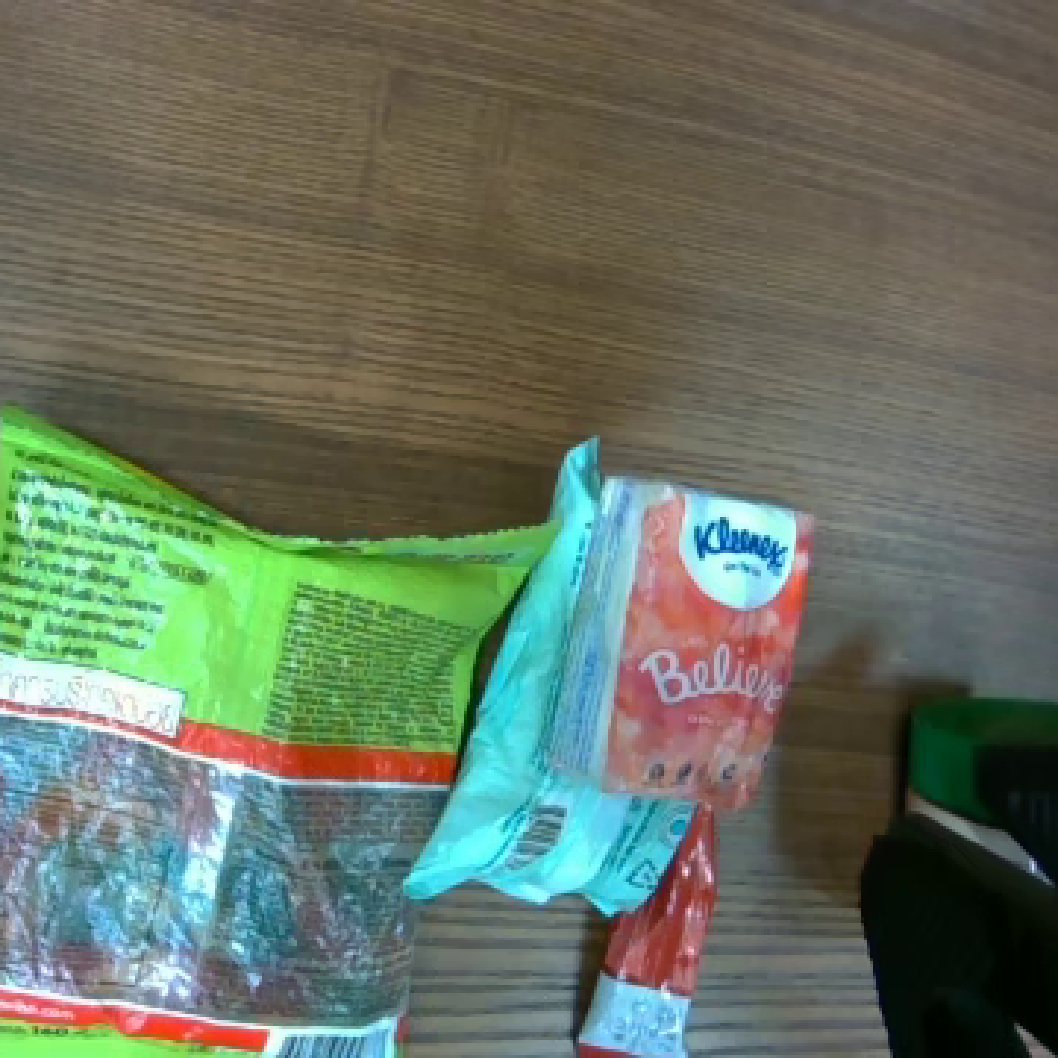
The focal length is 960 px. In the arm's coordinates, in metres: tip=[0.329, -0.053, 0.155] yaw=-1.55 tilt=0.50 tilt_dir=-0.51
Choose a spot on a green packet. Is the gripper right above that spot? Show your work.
Green packet: pixel (218, 665)
Where the gripper would land: (235, 650)
Error right in the image ≈ -0.004 m
Error up in the image ≈ -0.004 m
Image right, in the arm's axes = (cos(yaw), sin(yaw)) = (cos(-1.55), sin(-1.55)) = (0.021, -1.000)
Image up, in the arm's axes = (-sin(yaw), cos(yaw)) = (1.000, 0.021)
Move = error right × image right + error up × image up = -0.004 × (0.021, -1.000) + (-0.004) × (1.000, 0.021) = (-0.004, 0.004) m
New position = tip + move = (0.329, -0.053) + (-0.004, 0.004) = (0.325, -0.049) m
Length of the move = √((-0.004)² + 0.004²) = 0.006 m
Lined up (within 0.02 m)? 0.006 < 0.02, so yes
